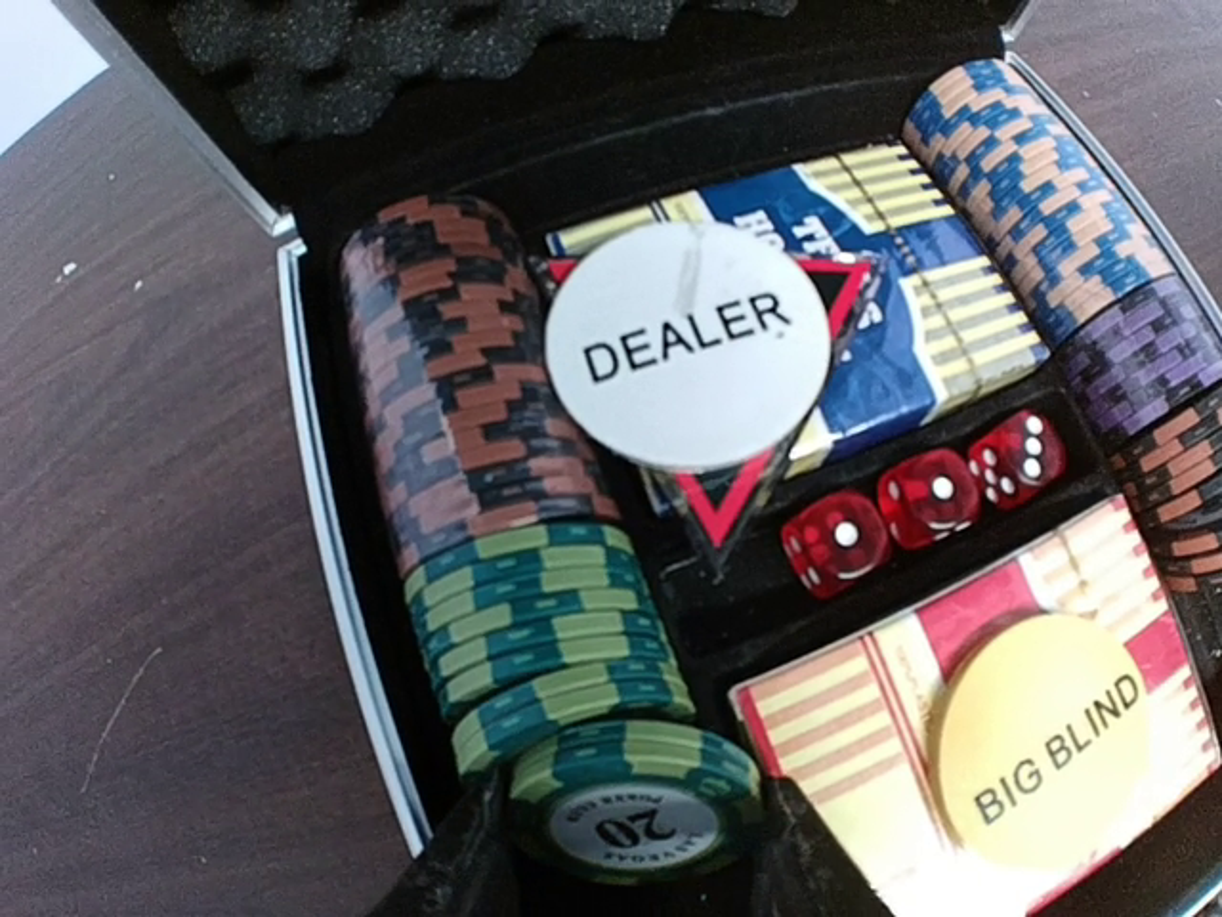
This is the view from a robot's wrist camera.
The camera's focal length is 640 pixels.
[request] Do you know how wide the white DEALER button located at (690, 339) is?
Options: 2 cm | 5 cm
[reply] 5 cm
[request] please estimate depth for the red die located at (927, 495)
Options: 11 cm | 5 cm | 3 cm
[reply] 11 cm
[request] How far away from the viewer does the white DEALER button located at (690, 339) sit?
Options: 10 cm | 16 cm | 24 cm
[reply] 10 cm
